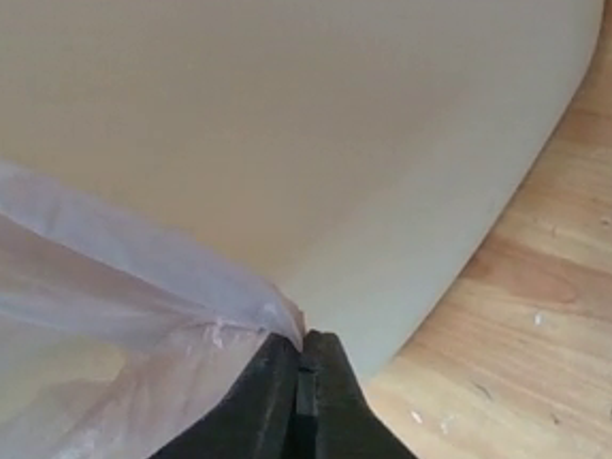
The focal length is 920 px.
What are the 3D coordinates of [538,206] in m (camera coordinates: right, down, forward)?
(0.057, -0.006, 0.221)

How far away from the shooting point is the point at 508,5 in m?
0.20

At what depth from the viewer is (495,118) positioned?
21.6cm

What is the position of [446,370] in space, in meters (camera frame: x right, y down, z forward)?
(0.040, 0.040, 0.257)

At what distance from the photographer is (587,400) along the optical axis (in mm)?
220

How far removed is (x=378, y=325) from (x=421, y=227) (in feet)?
0.11

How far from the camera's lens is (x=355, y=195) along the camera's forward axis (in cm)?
22.5

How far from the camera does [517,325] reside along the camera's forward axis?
23.4 centimetres

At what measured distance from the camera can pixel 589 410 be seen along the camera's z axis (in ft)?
0.72

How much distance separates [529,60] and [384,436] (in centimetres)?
13.0

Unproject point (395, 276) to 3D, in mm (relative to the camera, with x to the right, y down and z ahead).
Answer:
(24, 12, 240)

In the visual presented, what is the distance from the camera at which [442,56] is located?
21.0cm

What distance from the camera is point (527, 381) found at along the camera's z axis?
9.22 inches

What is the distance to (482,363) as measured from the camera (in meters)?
0.24
